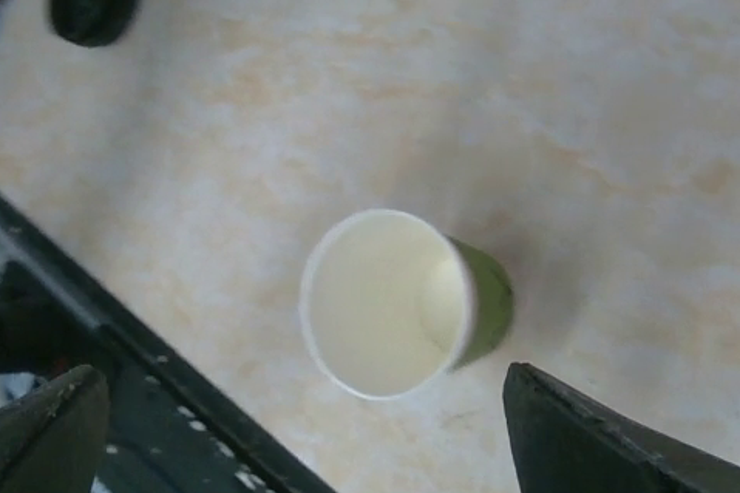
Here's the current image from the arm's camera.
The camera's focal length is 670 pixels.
Tell me the sideways distance I'd have to cover to line up with the cup at 407,295. [centimetres]

5.5 right

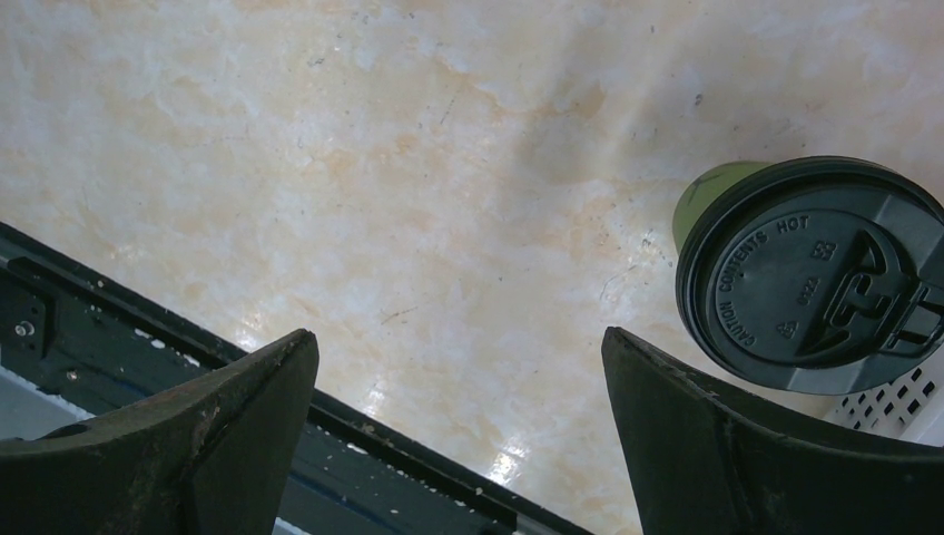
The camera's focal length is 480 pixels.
Tell me the sideways distance I'd have to cover to line up with the black lid at 810,278. [centimetres]

12.3 right

